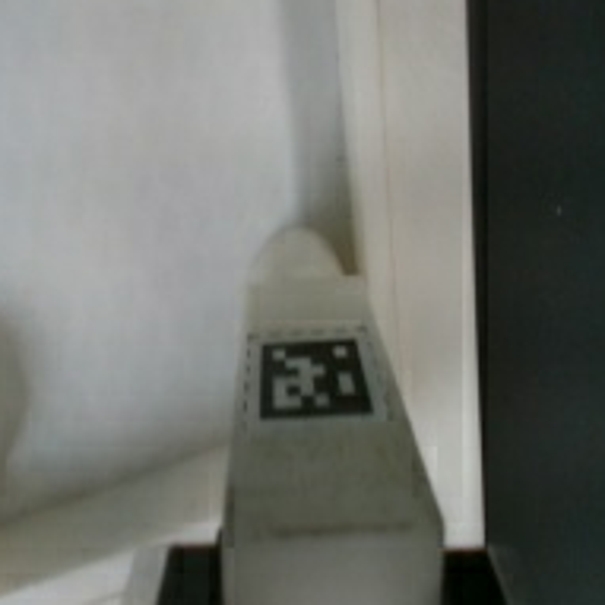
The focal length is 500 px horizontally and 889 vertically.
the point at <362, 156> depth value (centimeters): 12.6
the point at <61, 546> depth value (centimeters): 14.8
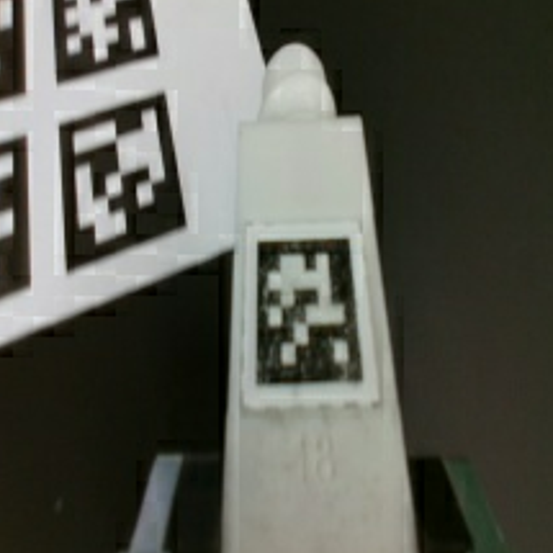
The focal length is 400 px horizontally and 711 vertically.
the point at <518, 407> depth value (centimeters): 15.8
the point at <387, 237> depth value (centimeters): 17.8
